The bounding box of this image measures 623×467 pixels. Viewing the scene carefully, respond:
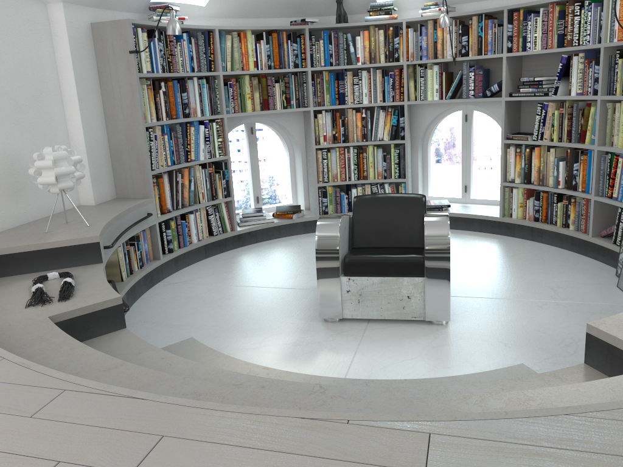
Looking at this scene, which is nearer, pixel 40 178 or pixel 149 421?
pixel 149 421

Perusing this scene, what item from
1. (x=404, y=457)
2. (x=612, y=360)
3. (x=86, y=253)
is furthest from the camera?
(x=86, y=253)

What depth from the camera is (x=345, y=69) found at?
5.47 m

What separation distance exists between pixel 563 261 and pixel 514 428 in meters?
3.46

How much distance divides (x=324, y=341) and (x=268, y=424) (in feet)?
6.35

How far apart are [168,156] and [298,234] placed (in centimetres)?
165

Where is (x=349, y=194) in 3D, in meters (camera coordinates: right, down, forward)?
(0.40, -0.23, 5.64)

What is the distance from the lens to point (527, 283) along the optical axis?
3.92 metres

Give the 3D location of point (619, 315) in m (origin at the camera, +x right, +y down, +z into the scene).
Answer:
(1.23, 0.39, 2.16)

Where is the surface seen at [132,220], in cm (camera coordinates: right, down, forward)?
(-134, 2, 403)

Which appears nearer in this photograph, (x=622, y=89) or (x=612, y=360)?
(x=612, y=360)

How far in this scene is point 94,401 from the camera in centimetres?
145

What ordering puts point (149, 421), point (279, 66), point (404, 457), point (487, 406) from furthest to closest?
point (279, 66) → point (487, 406) → point (149, 421) → point (404, 457)

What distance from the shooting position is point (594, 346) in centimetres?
209

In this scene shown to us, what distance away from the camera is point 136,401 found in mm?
1443

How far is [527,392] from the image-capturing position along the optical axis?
1674mm

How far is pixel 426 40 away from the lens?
5129 mm

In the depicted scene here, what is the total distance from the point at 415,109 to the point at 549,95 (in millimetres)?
1447

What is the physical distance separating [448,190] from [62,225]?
26.3 m

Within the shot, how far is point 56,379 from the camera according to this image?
1.58m

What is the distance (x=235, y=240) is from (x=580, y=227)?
3.06 meters

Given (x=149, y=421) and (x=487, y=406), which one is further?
(x=487, y=406)

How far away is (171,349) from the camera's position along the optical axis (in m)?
2.86
